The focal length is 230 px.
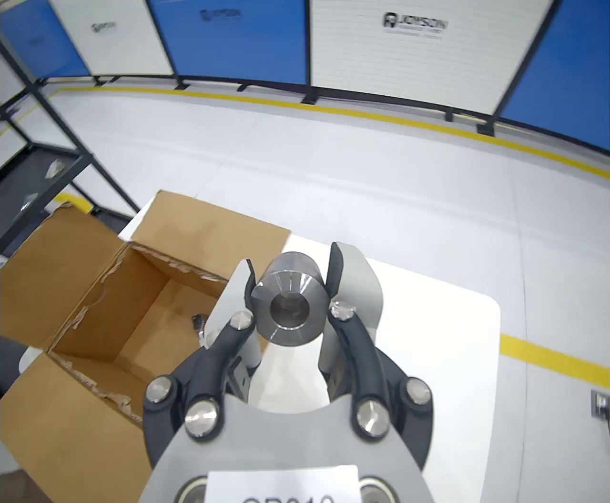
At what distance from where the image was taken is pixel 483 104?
5.268ft

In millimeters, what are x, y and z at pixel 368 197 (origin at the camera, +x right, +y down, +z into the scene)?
(448, -337, 1478)

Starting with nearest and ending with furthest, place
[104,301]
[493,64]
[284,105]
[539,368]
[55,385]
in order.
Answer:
1. [55,385]
2. [104,301]
3. [539,368]
4. [493,64]
5. [284,105]

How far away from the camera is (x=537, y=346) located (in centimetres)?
99.7

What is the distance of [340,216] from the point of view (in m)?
1.41

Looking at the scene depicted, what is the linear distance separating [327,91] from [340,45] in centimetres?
37.2

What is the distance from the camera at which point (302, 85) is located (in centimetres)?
201.1

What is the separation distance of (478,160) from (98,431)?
7.407ft

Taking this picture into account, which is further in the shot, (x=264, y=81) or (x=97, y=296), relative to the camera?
(x=264, y=81)

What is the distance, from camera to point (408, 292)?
509 mm

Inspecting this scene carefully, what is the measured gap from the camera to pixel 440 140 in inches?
67.95

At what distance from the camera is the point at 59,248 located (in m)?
0.36

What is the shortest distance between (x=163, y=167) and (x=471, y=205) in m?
2.14

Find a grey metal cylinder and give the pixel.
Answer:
(288, 300)

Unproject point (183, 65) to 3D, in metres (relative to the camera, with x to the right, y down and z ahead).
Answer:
(-1.155, -1.852, 2.162)

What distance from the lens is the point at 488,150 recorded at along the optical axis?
165.3 centimetres

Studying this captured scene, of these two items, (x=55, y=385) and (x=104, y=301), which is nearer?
(x=55, y=385)

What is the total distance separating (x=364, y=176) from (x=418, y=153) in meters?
0.49
